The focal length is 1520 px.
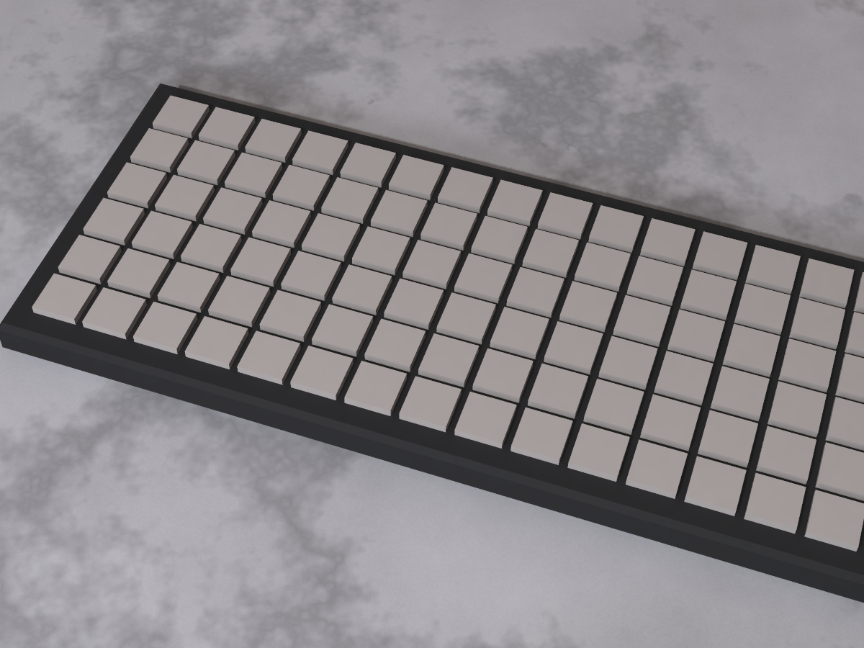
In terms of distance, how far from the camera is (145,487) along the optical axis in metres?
0.493

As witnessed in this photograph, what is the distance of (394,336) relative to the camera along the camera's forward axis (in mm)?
511

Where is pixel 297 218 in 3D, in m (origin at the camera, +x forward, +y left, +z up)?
(0.544, 0.048, 0.038)

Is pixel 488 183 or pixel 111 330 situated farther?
pixel 488 183

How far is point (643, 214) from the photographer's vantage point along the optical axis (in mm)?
551

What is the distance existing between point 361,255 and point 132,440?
0.334ft

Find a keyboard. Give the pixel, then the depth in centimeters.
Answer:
[474, 330], 51.3 centimeters

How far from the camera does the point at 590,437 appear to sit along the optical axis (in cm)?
48.7

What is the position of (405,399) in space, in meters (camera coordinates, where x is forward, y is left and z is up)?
(0.499, 0.009, -0.025)

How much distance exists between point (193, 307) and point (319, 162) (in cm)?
7.9

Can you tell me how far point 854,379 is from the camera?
19.78 inches

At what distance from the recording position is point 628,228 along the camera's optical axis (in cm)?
54.3

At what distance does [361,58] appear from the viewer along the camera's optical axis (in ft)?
2.041

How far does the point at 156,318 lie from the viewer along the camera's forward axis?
0.515 m

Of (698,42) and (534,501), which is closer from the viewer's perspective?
(534,501)

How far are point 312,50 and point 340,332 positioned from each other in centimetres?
16.2

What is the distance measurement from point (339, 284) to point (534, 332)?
0.070 meters

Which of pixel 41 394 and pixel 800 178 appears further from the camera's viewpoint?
pixel 800 178
